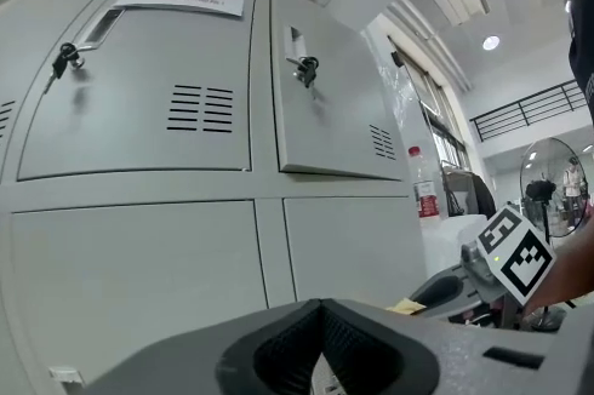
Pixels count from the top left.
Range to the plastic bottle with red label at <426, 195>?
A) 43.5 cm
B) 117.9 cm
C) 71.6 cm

A)

